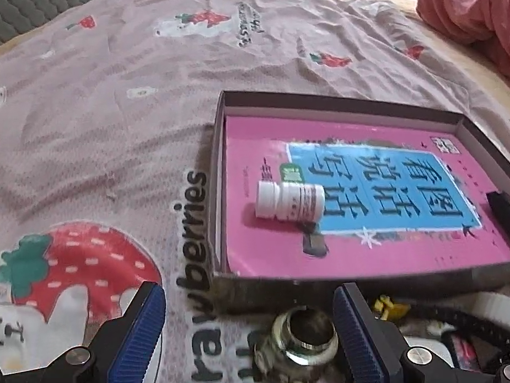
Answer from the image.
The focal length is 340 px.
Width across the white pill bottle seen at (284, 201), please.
0.027 metres
